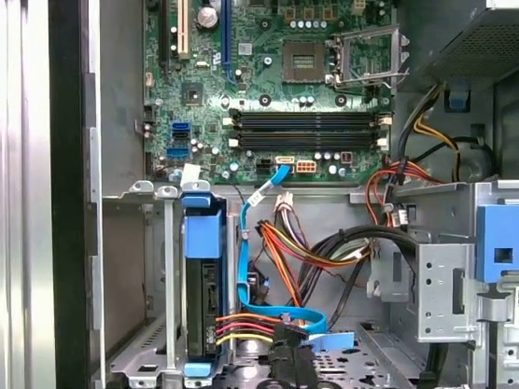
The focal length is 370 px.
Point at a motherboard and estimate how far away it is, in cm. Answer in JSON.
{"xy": [263, 82], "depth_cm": 37.0}
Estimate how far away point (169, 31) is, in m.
0.364
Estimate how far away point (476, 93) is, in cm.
37.8
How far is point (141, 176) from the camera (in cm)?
36.9
